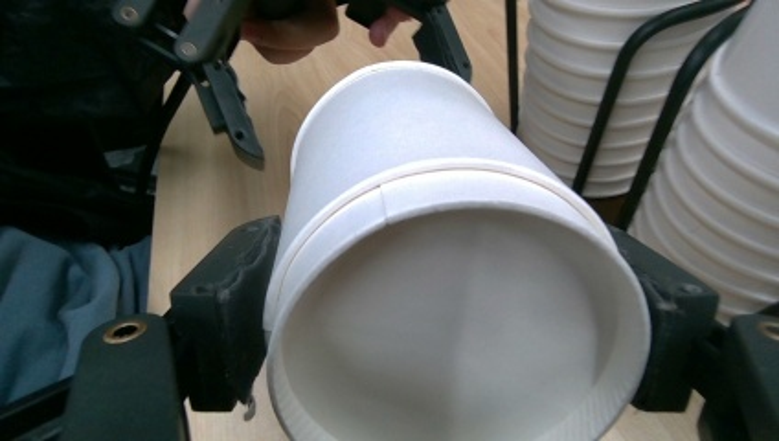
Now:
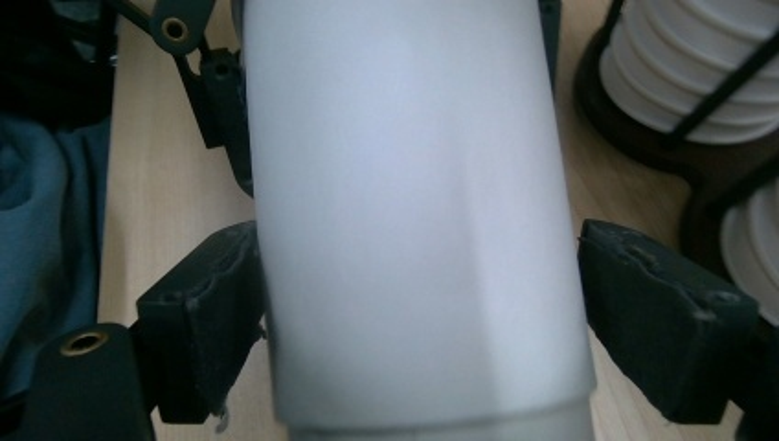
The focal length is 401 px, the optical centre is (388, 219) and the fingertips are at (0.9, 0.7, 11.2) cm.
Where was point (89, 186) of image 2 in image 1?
[134, 290]
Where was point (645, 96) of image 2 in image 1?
[553, 155]
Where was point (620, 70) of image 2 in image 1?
[531, 141]
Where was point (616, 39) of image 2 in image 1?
[521, 120]
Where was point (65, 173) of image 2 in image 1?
[118, 279]
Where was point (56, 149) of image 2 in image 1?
[111, 262]
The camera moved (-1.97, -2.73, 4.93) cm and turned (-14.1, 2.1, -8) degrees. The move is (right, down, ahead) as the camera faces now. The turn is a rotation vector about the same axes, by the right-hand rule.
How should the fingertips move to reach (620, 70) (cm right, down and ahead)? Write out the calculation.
Same point in image 1: (531, 141)
Lens distortion: small
Corrected for the turn = (531, 141) rotated by (14.1, -2.1, 8) degrees = (542, 55)
Disparity in x = 542 - 620 = -78 px
Pixels from centre = 542 - 388 = 154 px
Depth = (focal length · move right - pixels from centre · move ahead) / disparity = (401 · (-1.97) - 154 · 4.93) / (-78) = (-789.97 - 759.22) / (-78) = -1549.19 / (-78) = 19.9 cm
Right of the camera = (x - centre x) · depth / focal length = (620 - 388) · 19.9 / 401 = 11.5 cm
Down from the camera = (y - centre y) · depth / focal length = (70 - 219) · 19.9 / 401 = -7.4 cm
Offset = (right, down, depth) - fingertips = (11.5, -7.4, 19.9) - (0.9, 0.7, 11.2) = (10.6, -8.1, 8.7) cm
Between the fingers? no
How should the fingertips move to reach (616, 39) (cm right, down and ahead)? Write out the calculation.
Same point in image 1: (521, 120)
Lens distortion: small
Corrected for the turn = (521, 120) rotated by (14.1, -2.1, 8) degrees = (537, 30)
Disparity in x = 537 - 616 = -79 px
Pixels from centre = 537 - 388 = 149 px
Depth = (focal length · move right - pixels from centre · move ahead) / disparity = (401 · (-1.97) - 149 · 4.93) / (-79) = (-789.97 - 734.57) / (-79) = -1524.54 / (-79) = 19.3 cm
Right of the camera = (x - centre x) · depth / focal length = (616 - 388) · 19.3 / 401 = 11.0 cm
Down from the camera = (y - centre y) · depth / focal length = (39 - 219) · 19.3 / 401 = -8.7 cm
Offset = (right, down, depth) - fingertips = (11.0, -8.7, 19.3) - (0.9, 0.7, 11.2) = (10.1, -9.4, 8.1) cm
Between the fingers? no
